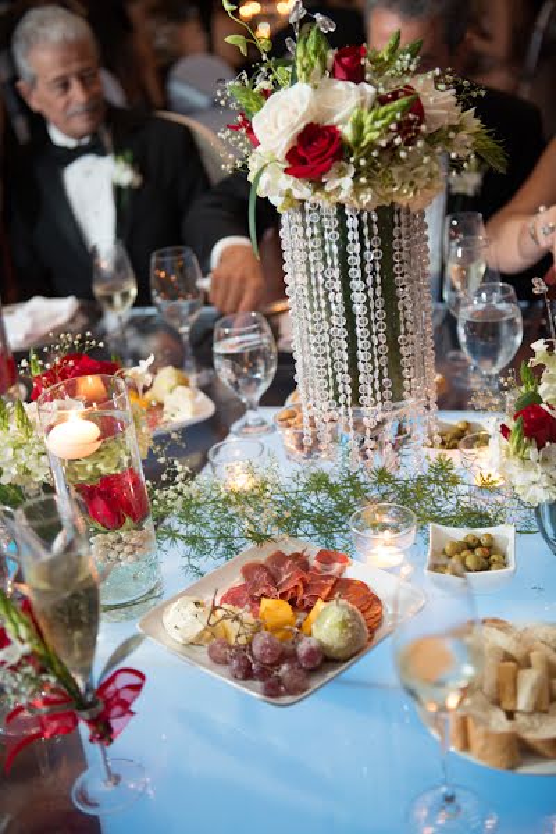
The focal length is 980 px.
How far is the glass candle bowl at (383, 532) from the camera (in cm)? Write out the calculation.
Endpoints: (350, 530), (416, 530)
Physical size ≈ 10.1 cm
Size in pixels = 416 − 350 = 66 px
Distance = focal length × physical size / size in pixels = 980 × 10.1 / 66 = 150.0 cm
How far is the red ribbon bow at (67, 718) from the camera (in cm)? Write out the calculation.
Endpoints: (4, 767), (143, 674)
Physical size ≈ 19.4 cm
Size in pixels = √((143 − 4)² + (767 − 674)²) = 167 px
Distance = focal length × physical size / size in pixels = 980 × 19.4 / 167 = 113.8 cm
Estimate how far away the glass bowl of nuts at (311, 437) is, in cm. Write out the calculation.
Endpoints: (280, 434), (337, 434)
Physical size ≈ 10.7 cm
Size in pixels = 337 − 280 = 57 px
Distance = focal length × physical size / size in pixels = 980 × 10.7 / 57 = 184.0 cm
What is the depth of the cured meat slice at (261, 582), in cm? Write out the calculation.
Endpoints: (259, 561), (259, 599)
Physical size ≈ 5.5 cm
Size in pixels = 599 − 561 = 38 px
Distance = focal length × physical size / size in pixels = 980 × 5.5 / 38 = 141.8 cm
